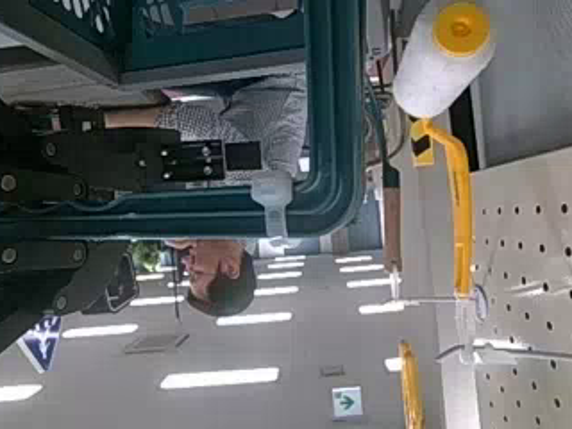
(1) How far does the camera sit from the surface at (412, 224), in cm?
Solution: Along the camera's viewing axis, the surface at (412, 224) is 234.0 centimeters out.
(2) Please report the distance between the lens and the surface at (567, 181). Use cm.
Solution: The estimated depth of the surface at (567, 181) from the camera is 24.6 centimeters.
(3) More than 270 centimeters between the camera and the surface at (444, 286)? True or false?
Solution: False
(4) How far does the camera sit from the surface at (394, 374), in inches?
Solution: The camera is separated from the surface at (394, 374) by 130.0 inches.
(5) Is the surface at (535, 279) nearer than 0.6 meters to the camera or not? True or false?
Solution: True
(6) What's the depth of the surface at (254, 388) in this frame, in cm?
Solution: The z-distance from the camera to the surface at (254, 388) is 339.4 centimeters.
